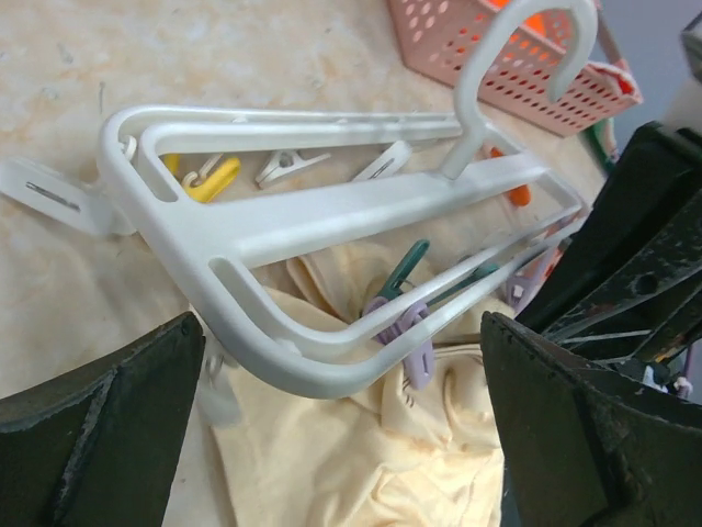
Operator: I need to center on the purple clip located at (421, 367). Shift left or right?
A) left B) right
Robot: B)
Operator: tcp to the yellow clip located at (212, 189) along the approach axis, how far
A) 8.6 centimeters B) 13.8 centimeters
Robot: A)
Operator: left or right for the yellow clip located at (212, 189)
A) right B) left
Robot: B)
Operator: How far are you from the white clip located at (286, 161)? Measure from the fingertips.
A) 7.2 centimeters B) 14.6 centimeters
Robot: B)
